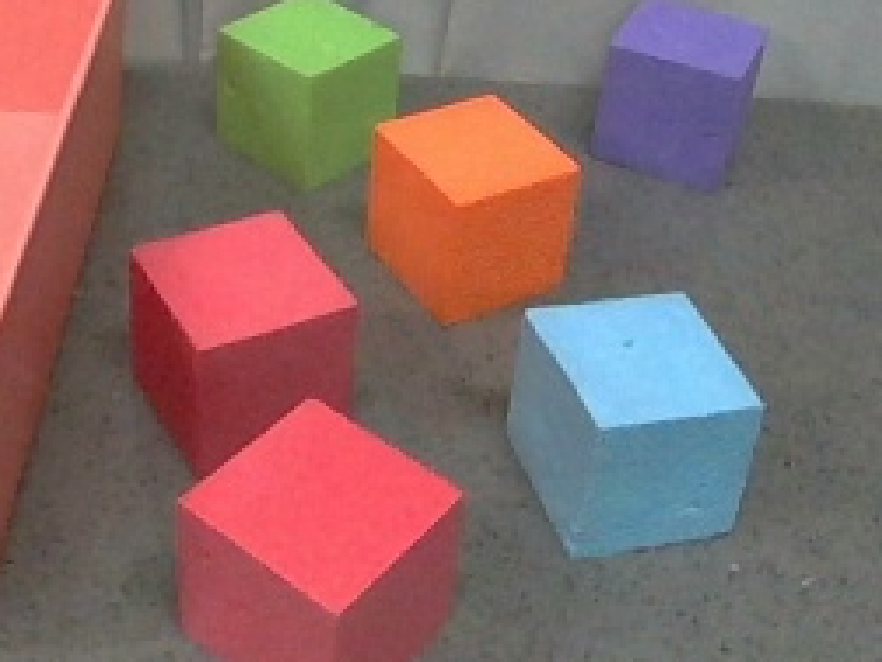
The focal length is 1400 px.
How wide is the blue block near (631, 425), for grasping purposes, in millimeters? 87 millimeters
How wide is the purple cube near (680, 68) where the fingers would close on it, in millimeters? 64 millimeters
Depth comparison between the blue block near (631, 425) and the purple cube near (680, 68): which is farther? the purple cube
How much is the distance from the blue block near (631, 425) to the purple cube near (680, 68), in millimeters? 245 millimeters
